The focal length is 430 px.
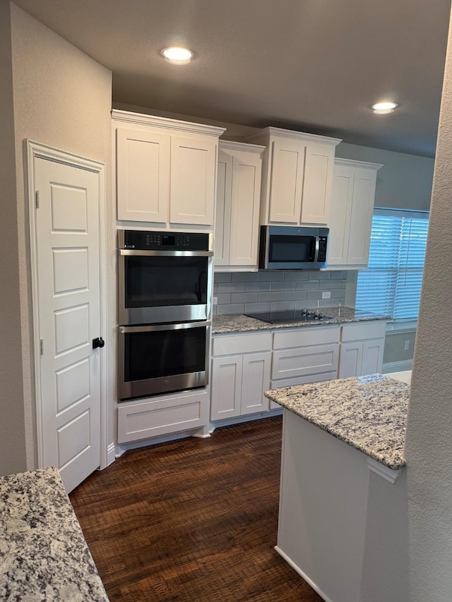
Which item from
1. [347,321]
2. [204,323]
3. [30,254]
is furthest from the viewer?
[347,321]

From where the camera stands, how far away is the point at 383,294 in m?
5.43

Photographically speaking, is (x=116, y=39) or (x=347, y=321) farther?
(x=347, y=321)

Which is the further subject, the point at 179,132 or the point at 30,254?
the point at 179,132

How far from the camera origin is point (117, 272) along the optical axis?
2947 millimetres

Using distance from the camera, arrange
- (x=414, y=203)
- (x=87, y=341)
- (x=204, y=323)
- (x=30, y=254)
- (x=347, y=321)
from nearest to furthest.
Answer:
(x=30, y=254) < (x=87, y=341) < (x=204, y=323) < (x=347, y=321) < (x=414, y=203)

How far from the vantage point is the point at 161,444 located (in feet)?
11.1

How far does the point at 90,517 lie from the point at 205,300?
5.39 feet

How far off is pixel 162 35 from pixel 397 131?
266 centimetres

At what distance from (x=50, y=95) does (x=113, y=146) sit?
24.6 inches

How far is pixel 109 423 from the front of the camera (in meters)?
3.05

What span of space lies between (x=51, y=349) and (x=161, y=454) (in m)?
1.33

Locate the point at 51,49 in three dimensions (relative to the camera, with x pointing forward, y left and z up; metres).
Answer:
(2.24, 0.90, 1.30)

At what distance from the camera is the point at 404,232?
5.42 metres

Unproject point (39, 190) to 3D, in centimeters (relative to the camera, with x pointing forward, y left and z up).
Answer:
(220, 95, 56)

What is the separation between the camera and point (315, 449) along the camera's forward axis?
6.30ft

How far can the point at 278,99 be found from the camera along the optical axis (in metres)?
3.18

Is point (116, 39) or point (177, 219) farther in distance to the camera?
point (177, 219)

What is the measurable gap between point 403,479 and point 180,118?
3292mm

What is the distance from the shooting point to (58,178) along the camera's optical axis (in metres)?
2.33

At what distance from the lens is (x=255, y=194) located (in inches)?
147

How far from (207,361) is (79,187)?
1.62 meters

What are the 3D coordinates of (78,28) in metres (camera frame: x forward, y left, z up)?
(2.17, 0.74, 1.37)
